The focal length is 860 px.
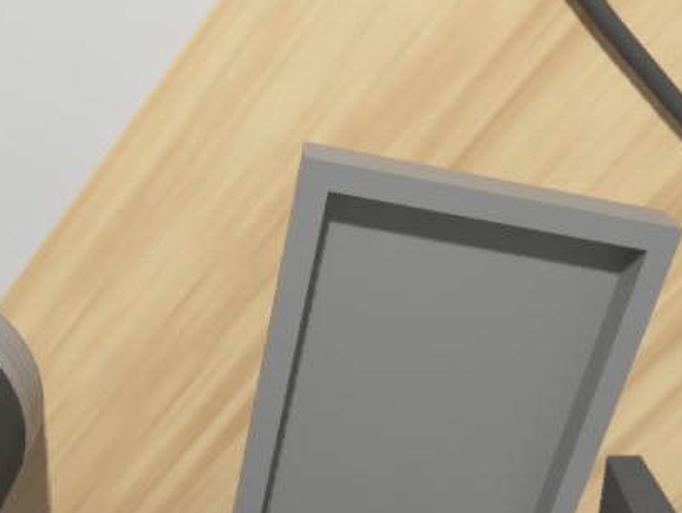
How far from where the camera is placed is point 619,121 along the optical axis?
0.632ft

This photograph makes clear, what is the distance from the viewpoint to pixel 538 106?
19.1 cm

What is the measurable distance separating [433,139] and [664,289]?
71mm

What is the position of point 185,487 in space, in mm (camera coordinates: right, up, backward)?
(-41, -61, -228)

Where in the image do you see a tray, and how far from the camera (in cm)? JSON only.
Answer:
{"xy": [436, 374], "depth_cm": 21.4}

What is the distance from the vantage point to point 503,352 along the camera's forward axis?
212mm

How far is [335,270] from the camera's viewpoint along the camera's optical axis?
0.661 ft

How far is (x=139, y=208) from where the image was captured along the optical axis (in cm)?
19.7

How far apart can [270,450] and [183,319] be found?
0.038m

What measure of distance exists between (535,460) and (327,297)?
7.3 cm

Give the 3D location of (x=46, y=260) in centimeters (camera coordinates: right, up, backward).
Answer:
(-6.9, -0.1, -20.1)

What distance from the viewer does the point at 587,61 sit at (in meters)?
0.187

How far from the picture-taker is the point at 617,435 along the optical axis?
22.7cm

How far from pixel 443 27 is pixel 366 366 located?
0.272 feet

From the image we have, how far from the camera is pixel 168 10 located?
7.17 inches
